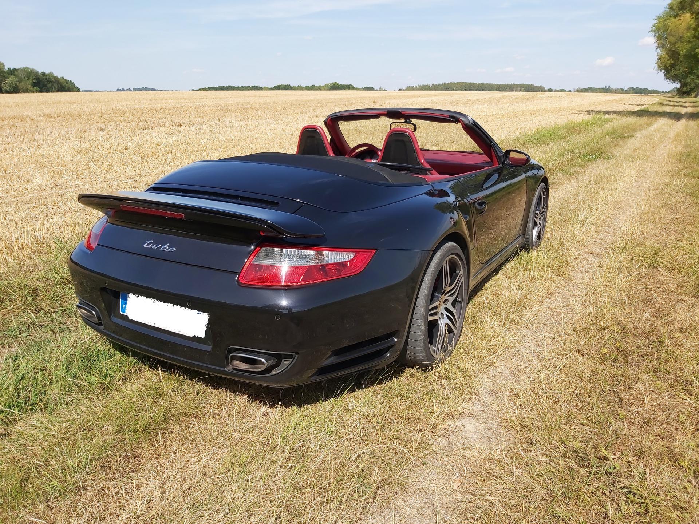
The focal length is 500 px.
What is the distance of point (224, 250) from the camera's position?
2045 millimetres

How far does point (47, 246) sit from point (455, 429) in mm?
3840

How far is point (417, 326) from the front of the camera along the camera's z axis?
248 centimetres

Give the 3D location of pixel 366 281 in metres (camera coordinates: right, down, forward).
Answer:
(0.07, 0.08, 2.12)

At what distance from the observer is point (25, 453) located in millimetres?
1993

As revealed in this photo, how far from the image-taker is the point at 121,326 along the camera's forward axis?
2268 mm

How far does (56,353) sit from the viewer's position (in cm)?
268

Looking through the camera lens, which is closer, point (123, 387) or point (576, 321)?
point (123, 387)

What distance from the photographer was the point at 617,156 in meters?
10.5

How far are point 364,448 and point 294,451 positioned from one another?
287 millimetres

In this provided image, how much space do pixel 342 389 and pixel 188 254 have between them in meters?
1.02

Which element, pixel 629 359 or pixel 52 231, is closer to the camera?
pixel 629 359

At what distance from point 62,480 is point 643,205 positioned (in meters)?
6.65

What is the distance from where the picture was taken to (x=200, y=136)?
1473 cm

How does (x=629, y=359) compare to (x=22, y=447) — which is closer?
(x=22, y=447)

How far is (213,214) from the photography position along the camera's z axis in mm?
1953

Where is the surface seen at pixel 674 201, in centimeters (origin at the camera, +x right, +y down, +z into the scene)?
(420, -78, 652)

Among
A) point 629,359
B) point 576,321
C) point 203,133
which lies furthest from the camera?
point 203,133

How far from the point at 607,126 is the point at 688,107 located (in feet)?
90.6

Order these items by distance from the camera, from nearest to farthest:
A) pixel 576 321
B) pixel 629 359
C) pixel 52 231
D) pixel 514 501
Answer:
1. pixel 514 501
2. pixel 629 359
3. pixel 576 321
4. pixel 52 231

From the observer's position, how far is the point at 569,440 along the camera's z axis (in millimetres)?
2119

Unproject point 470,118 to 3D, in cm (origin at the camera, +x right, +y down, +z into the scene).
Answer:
(84, -99, 349)

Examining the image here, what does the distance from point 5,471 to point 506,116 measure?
24.4 metres
